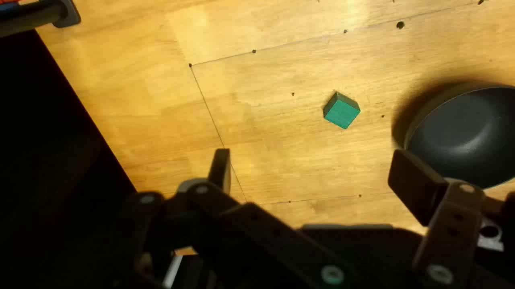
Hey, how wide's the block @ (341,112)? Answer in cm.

about 5 cm

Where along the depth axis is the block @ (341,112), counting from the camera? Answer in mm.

about 467 mm

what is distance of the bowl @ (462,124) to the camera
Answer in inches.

about 19 in

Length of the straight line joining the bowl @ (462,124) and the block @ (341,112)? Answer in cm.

about 20 cm

